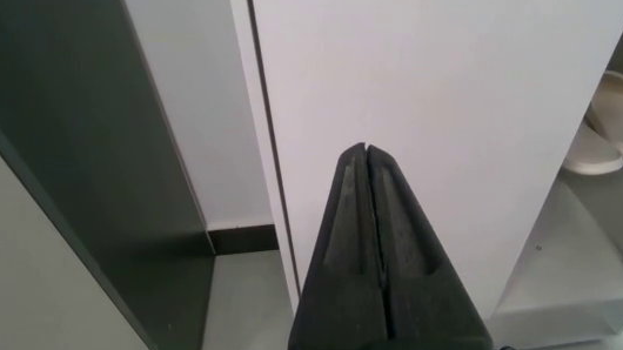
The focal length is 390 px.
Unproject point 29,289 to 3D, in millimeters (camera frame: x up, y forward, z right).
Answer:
(-127, 446, -311)

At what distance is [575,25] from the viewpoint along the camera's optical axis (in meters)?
0.27

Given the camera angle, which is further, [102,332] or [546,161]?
[102,332]

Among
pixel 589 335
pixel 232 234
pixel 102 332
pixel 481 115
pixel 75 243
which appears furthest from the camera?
pixel 232 234

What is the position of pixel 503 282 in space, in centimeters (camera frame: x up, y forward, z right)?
(-14.1, 49.5, 25.1)

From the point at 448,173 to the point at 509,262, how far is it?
0.624 feet

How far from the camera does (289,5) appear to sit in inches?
9.88

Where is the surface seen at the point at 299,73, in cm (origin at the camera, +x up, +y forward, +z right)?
(7.3, 28.3, -0.9)

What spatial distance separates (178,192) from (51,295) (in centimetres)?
26.5

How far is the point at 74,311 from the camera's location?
0.48 metres

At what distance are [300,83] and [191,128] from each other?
44.5 centimetres

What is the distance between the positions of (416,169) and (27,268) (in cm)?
41.1

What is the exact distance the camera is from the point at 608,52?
0.28 m

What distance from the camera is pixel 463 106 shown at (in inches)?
12.21

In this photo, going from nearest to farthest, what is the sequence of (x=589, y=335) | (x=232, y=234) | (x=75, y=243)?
(x=75, y=243), (x=589, y=335), (x=232, y=234)

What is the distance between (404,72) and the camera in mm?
287

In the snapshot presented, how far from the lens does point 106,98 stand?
1.571 ft

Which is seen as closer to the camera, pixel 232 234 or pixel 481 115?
pixel 481 115

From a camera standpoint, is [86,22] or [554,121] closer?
[554,121]

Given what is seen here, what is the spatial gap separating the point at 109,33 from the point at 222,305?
21.18 inches

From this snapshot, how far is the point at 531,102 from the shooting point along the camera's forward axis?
31.2cm

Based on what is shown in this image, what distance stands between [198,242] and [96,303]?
309mm

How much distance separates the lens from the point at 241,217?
0.84 metres
